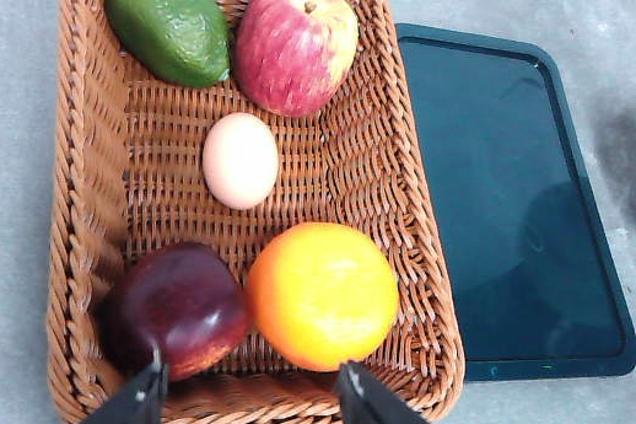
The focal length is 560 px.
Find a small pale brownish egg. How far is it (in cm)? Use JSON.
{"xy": [241, 160], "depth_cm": 30.4}
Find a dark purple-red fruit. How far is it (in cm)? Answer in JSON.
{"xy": [176, 307], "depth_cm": 24.3}
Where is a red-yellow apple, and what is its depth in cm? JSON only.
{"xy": [295, 44], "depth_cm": 30.6}
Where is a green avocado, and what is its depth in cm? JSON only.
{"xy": [167, 19], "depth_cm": 30.8}
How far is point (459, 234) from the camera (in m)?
0.386
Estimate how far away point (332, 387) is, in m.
0.284
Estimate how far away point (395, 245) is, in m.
0.313
